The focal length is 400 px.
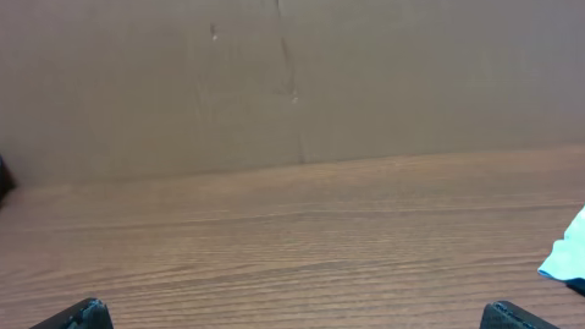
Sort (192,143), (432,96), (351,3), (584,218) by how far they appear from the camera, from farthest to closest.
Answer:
(192,143) → (432,96) → (351,3) → (584,218)

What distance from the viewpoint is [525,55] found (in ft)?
1.743

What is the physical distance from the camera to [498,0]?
508 millimetres

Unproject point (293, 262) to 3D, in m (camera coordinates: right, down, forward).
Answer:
(0.002, 0.104, 0.420)

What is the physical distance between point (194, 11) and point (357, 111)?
27.5 centimetres

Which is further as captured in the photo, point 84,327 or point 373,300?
point 373,300

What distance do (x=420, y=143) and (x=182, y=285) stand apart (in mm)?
400

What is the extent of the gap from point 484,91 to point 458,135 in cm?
7.2

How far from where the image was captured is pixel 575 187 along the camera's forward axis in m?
0.462

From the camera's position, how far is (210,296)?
1.278 feet

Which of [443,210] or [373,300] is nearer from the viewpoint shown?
[373,300]

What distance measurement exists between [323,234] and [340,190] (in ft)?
0.348

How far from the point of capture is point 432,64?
55.4cm

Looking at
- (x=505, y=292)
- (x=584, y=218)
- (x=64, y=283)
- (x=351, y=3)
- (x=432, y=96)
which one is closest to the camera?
(x=505, y=292)

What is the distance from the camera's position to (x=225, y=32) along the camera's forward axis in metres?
0.574

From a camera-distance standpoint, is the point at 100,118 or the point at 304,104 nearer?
the point at 304,104

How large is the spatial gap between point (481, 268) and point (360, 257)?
115mm

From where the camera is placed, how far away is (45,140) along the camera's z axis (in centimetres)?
69.8

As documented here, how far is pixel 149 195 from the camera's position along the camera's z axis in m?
0.638

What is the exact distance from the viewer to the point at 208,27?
0.575 m

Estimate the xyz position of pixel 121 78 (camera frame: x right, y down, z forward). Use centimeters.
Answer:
(-26.8, -13.4, 62.6)

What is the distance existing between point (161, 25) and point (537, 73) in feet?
1.749

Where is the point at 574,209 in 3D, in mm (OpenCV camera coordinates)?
(306, 49, 423)
